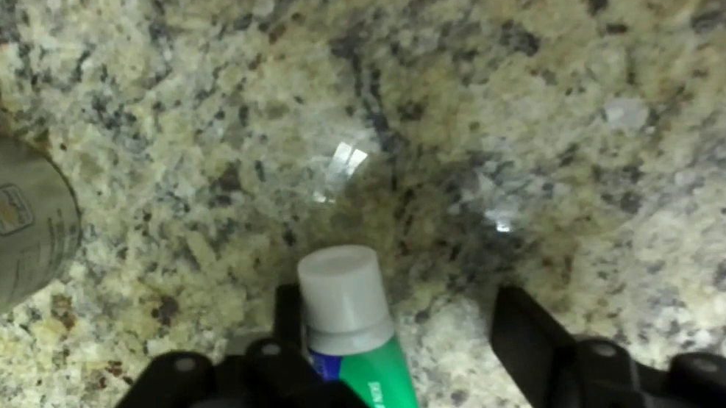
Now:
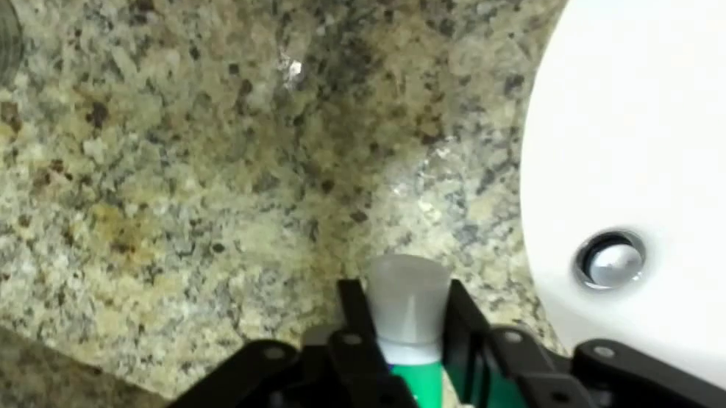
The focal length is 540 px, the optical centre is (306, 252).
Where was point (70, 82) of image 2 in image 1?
[134, 273]
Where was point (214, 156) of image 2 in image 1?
hidden
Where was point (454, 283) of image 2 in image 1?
moved
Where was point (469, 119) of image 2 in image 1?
[659, 313]
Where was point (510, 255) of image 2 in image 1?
out of view
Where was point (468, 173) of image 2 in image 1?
hidden
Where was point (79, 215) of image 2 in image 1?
out of view
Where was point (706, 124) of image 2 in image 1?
out of view
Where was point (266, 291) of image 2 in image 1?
out of view
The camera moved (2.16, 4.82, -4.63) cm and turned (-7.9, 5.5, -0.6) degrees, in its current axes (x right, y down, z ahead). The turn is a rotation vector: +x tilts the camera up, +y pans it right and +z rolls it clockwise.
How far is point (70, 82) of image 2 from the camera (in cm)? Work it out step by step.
Same point in image 1: (134, 273)
Lens distortion: small
Without the rotation = (134, 273) rotated by (7.9, -5.5, 0.6) degrees = (74, 196)
Shift in y = 196 - 82 = 114 px
Pixels from centre = 196 - 252 = -56 px
Depth = (focal length * move down - pixels from centre * move ahead) / shift = (540 * 4.82 - (-56) * (-4.63)) / 114 = (2602.8 - 259.28) / 114 = 2343.52 / 114 = 20.6 cm
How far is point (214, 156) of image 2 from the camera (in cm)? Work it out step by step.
Same point in image 1: hidden, so can't triangulate
Estimated depth ≈ 21.8 cm
